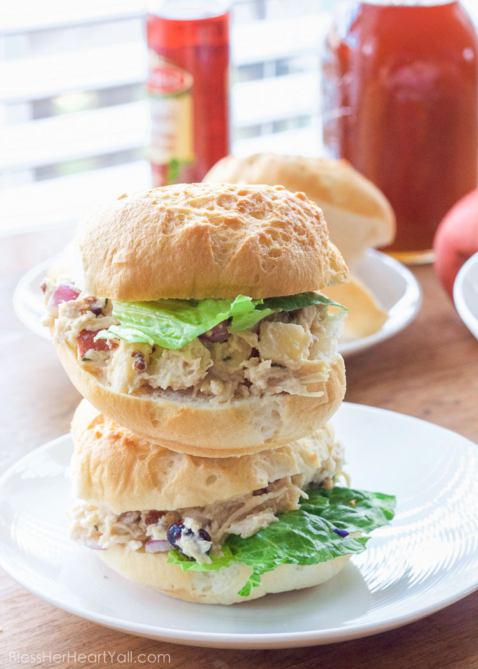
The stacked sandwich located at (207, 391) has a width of 4 in.
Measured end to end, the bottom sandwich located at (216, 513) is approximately 4 in.
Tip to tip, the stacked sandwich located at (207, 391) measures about 5 in.
